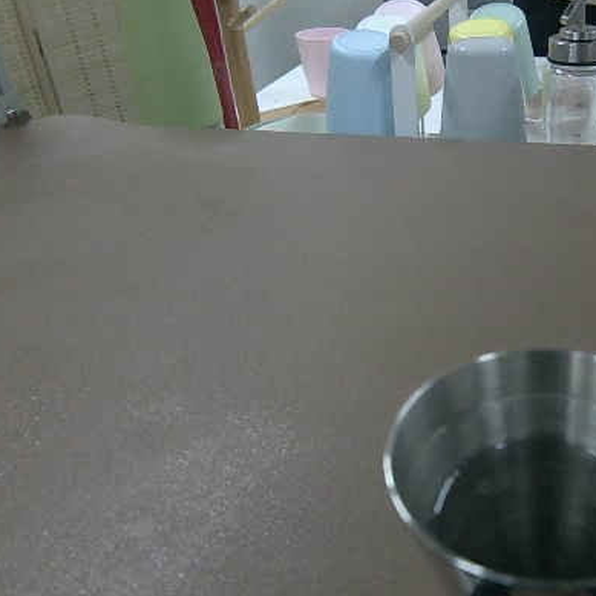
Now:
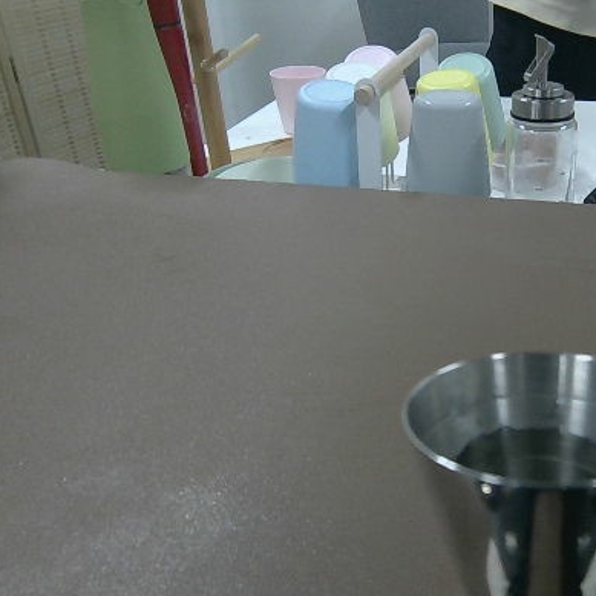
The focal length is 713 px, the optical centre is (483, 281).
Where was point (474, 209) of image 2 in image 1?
[512, 153]
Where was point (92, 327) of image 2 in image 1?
[142, 268]
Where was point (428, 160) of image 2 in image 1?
[464, 107]
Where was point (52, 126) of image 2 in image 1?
[78, 99]
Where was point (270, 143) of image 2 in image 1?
[298, 105]
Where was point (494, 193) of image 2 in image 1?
[531, 141]
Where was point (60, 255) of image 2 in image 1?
[104, 203]
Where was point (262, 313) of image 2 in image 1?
[310, 252]
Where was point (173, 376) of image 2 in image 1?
[227, 311]
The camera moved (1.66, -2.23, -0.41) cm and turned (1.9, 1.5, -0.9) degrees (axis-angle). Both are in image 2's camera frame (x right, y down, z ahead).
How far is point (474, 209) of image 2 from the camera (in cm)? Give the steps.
Match in image 1: (512, 153)
Lens distortion: small
Corrected for the turn = (512, 153) rotated by (-1.9, -1.5, 0.9) degrees = (495, 178)
Parallax in y = 178 - 209 = -31 px
Pixels from centre = 178 - 281 = -103 px
Depth = (focal length * move down - pixels from centre * move ahead) / parallax = (713 * (-2.23) - (-103) * (-0.41)) / (-31) = (-1589.99 - 42.23) / (-31) = -1632.22 / (-31) = 52.7 cm
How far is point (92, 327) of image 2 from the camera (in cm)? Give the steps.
Match in image 1: (142, 268)
Lens distortion: small
Corrected for the turn = (142, 268) rotated by (-1.9, -1.5, 0.9) degrees = (119, 286)
Parallax in y = 286 - 327 = -41 px
Pixels from centre = 286 - 281 = 5 px
Depth = (focal length * move down - pixels from centre * move ahead) / parallax = (713 * (-2.23) - 5 * (-0.41)) / (-41) = (-1589.99 - (-2.05)) / (-41) = -1587.94 / (-41) = 38.7 cm
